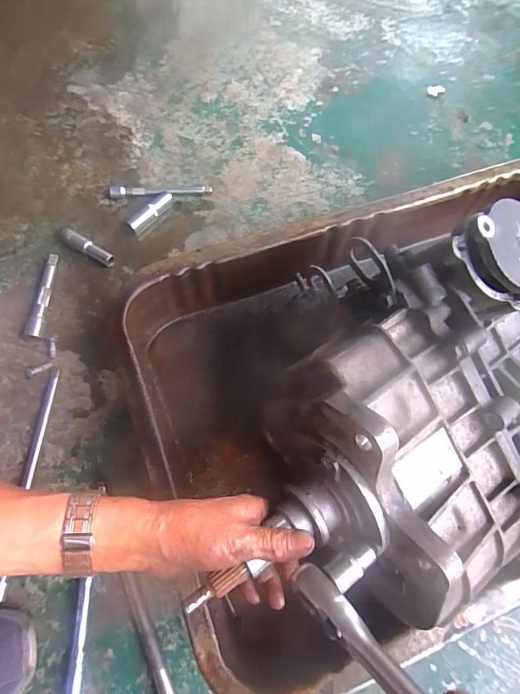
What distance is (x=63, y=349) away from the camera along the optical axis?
0.530 m

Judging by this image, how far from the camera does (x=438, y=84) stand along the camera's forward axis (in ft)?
2.421

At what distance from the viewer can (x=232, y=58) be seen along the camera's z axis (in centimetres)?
73.5

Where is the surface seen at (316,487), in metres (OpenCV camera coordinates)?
(0.044, 0.110, 0.320)

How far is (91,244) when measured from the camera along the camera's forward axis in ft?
1.864

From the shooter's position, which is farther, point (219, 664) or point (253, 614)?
point (253, 614)

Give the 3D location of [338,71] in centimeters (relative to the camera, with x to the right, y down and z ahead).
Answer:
(14.2, -50.0, 74.1)

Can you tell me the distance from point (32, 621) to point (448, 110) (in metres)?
0.949

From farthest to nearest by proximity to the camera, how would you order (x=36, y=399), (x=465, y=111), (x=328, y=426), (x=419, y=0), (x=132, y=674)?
(x=419, y=0)
(x=465, y=111)
(x=36, y=399)
(x=132, y=674)
(x=328, y=426)

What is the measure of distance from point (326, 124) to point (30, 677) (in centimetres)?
83.2

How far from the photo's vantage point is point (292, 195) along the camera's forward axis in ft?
2.091

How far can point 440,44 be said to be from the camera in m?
0.779

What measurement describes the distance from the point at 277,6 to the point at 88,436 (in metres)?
0.862

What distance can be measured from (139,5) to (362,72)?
1.454 ft

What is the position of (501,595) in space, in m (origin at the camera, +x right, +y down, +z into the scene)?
(0.213, 0.219, 0.359)

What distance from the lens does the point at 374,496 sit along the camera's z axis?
294 millimetres

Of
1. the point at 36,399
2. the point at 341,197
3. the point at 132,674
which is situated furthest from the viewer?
the point at 341,197

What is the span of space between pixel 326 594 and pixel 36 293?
1.626 ft

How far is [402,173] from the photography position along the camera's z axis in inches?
26.23

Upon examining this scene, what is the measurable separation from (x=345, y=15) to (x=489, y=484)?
89.1 centimetres

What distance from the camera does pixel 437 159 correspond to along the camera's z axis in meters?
0.682

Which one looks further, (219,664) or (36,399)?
(36,399)
